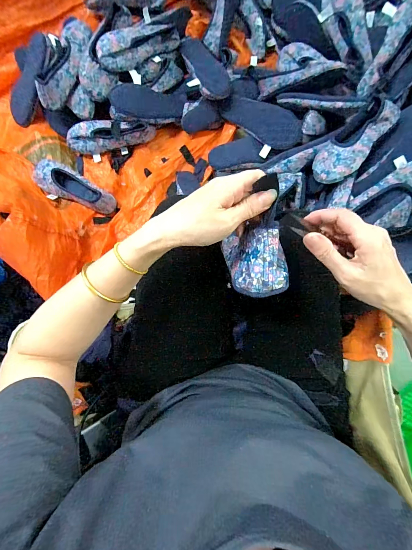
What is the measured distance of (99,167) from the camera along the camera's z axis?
0.860 m

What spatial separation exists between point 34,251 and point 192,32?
873 mm

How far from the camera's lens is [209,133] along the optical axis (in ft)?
2.863

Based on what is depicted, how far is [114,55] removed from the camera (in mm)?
763

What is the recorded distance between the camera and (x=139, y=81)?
32.03 inches

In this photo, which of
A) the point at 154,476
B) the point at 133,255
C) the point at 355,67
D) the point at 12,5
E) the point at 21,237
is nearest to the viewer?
the point at 154,476

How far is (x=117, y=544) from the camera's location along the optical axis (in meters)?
0.172

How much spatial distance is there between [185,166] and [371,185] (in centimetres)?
53.2

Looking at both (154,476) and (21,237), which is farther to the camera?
(21,237)

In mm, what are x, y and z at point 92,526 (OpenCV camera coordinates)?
(-74, 165, 180)

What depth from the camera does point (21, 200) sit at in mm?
656

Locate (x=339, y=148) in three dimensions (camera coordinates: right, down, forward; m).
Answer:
(0.335, -0.317, 0.691)

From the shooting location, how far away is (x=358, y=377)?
0.496 m

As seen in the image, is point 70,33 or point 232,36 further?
point 232,36

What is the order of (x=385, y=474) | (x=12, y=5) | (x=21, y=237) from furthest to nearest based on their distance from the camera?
(x=12, y=5) > (x=21, y=237) > (x=385, y=474)

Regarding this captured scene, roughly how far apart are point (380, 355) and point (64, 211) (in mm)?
863

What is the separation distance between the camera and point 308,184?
76.8cm

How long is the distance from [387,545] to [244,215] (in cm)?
27.5

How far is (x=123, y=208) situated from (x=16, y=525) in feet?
2.537

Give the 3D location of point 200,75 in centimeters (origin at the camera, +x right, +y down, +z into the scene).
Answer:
(-1.5, -58.5, 80.4)

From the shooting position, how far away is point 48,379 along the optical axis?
11.03 inches

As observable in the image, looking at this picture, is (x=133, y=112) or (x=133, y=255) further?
(x=133, y=112)

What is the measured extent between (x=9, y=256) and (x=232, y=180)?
64.8 cm
